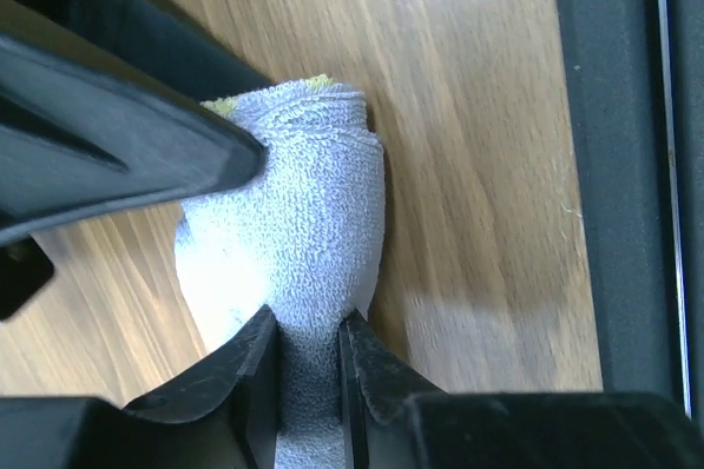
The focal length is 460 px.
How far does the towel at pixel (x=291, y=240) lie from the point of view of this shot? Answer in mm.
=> Roughly 133 millimeters.
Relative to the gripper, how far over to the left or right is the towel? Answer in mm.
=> For the towel: 5 millimeters to the left.
